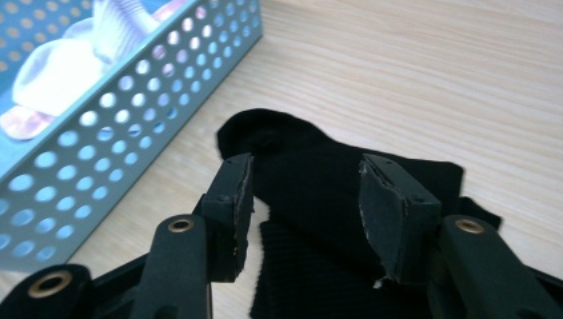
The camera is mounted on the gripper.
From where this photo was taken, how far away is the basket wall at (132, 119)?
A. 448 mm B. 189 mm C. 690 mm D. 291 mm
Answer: B
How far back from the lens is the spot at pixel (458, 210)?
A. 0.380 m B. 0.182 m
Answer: B
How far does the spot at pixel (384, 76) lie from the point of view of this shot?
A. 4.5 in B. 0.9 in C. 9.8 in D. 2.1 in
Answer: C
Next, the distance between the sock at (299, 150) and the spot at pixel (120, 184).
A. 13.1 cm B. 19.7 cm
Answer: A
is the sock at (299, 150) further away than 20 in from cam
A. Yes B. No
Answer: B
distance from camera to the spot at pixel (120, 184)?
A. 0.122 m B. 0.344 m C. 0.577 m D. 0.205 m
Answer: D
